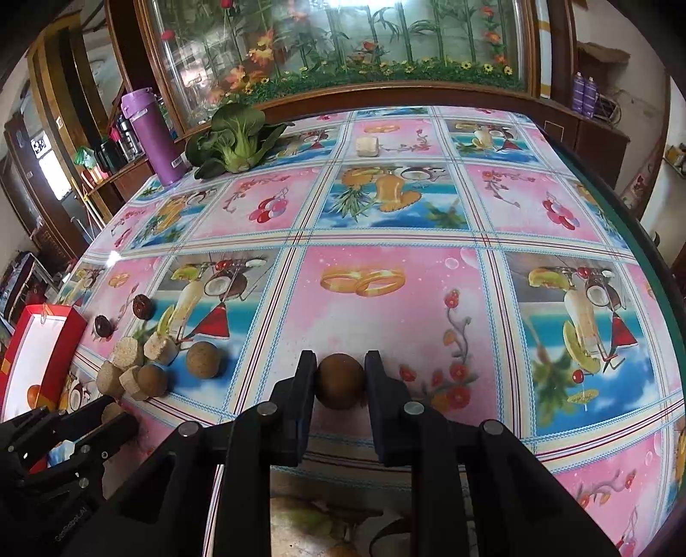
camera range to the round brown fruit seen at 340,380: 106 mm.
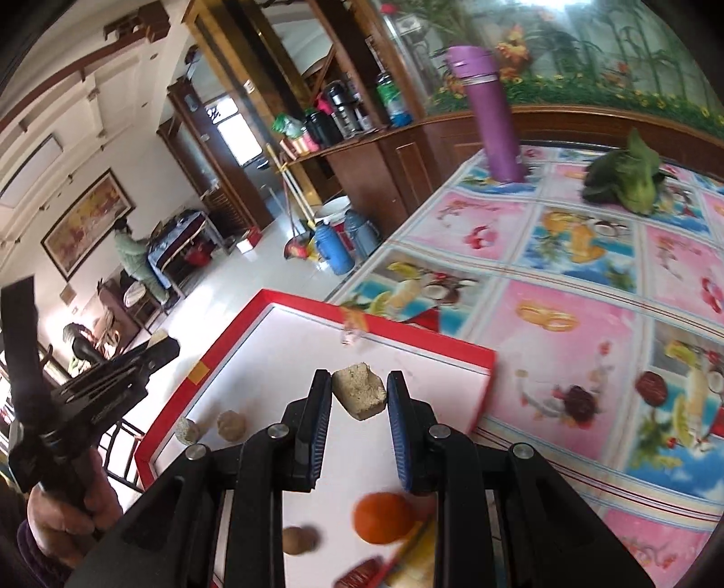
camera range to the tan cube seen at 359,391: 117 mm.
